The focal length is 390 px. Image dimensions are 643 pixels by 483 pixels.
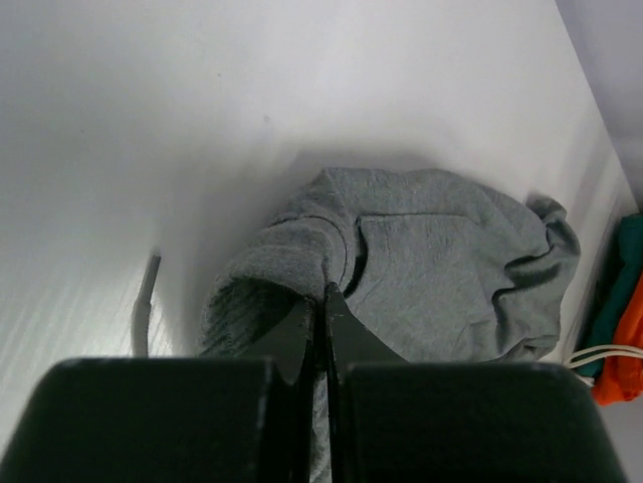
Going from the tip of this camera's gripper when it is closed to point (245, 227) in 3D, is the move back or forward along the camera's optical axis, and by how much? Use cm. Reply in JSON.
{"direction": "forward", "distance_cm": 4.0}

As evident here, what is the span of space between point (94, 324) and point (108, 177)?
0.06 m

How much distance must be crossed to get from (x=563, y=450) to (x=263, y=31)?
0.608 feet

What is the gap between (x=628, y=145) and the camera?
1.629ft

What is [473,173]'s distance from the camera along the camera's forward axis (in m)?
0.31

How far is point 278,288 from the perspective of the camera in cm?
14.8

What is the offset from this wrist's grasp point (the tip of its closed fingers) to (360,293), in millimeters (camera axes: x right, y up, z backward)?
(22, -10, -78)

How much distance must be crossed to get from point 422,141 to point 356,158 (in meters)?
0.06

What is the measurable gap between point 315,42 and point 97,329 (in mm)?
162

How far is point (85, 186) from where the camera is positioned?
0.466 feet

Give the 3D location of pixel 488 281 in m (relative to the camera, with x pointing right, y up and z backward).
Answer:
(0.137, -0.030, -0.327)

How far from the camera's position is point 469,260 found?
295 mm

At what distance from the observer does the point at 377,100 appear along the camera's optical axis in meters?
0.23

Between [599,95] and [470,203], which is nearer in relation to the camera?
[470,203]

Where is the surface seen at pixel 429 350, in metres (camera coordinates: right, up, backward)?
(0.078, -0.079, -0.294)

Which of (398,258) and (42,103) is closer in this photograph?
(42,103)

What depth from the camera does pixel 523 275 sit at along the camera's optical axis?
0.35 meters

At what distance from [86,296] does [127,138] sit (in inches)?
2.46

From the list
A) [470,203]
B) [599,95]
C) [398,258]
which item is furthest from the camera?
[599,95]

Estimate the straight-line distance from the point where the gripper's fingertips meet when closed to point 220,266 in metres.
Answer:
0.06

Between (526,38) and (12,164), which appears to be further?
(526,38)

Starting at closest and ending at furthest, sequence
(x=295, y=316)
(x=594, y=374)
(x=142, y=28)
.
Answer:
1. (x=295, y=316)
2. (x=142, y=28)
3. (x=594, y=374)

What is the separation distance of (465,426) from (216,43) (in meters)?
0.17

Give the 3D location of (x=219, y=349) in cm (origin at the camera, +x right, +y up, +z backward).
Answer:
(-4.1, -4.1, -15.3)

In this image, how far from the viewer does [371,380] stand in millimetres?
34

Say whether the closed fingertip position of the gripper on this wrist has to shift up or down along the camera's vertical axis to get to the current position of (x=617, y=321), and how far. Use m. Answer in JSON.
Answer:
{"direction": "down", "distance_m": 0.090}

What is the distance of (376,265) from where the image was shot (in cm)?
22.9
